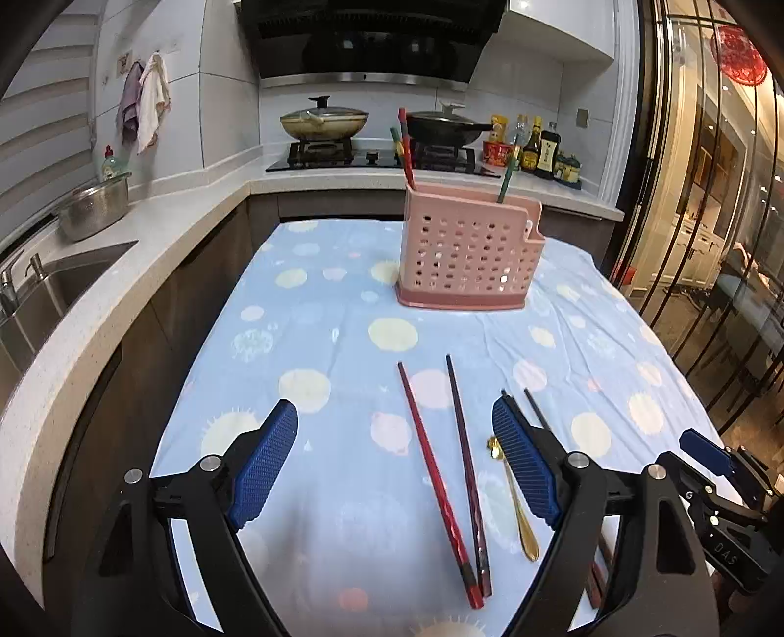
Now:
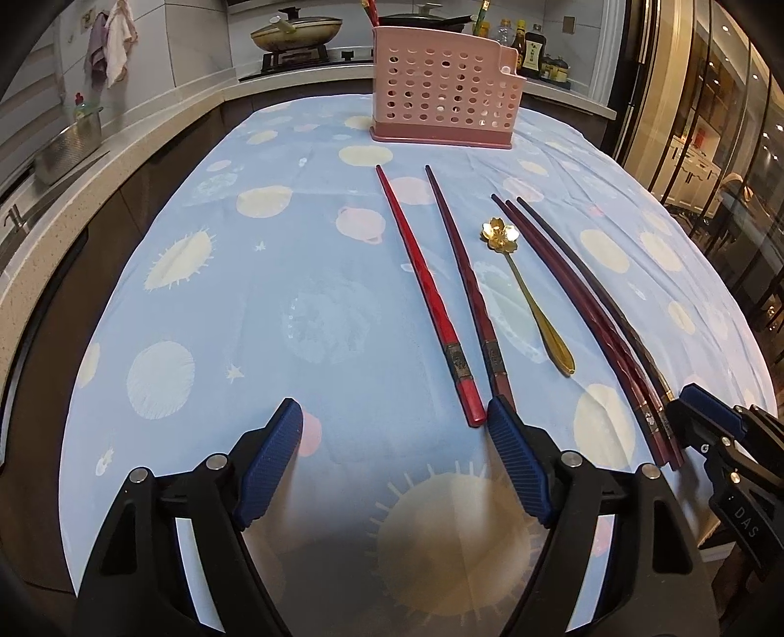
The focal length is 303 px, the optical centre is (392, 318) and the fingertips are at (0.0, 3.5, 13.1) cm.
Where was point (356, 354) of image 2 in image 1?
[390, 552]
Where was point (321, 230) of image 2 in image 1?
[358, 437]
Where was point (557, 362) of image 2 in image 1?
[527, 551]
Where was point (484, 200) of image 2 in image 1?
[494, 398]
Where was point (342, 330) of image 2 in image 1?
[380, 535]
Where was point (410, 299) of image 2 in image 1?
[429, 508]
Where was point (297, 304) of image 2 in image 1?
[345, 511]
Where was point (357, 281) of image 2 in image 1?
[389, 493]
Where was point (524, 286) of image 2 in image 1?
[514, 492]
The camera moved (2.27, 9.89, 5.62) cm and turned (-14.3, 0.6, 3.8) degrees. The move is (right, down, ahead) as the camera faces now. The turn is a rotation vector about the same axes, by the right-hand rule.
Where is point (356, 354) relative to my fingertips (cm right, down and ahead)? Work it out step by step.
Match in image 1: (390, 552)
Lens distortion: too large to triangulate
Depth ≈ 14.0 cm
Right of the camera = (x − centre x) × depth ÷ focal length = (356 − 392) × 14.0 ÷ 303 = -1.7 cm
Down from the camera = (y − centre y) × depth ÷ focal length = (354 − 318) × 14.0 ÷ 303 = 1.7 cm
From the fingertips = (right, down, depth) − fingertips = (-1.7, 1.7, 14.0) − (0.0, 3.5, 13.1) = (-1.7, -1.8, 0.9) cm
Would closing now pinch that exact spot? maybe
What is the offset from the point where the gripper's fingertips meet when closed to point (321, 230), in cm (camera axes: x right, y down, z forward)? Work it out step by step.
Match in image 1: (358, 437)
Lens distortion: too large to triangulate
Depth ≈ 19.5 cm
Right of the camera ≈ -4.8 cm
Down from the camera ≈ -6.0 cm
From the fingertips = (right, down, depth) − fingertips = (-4.8, -6.0, 19.5) − (0.0, 3.5, 13.1) = (-4.8, -9.5, 6.4) cm
Would closing now pinch that exact spot? no
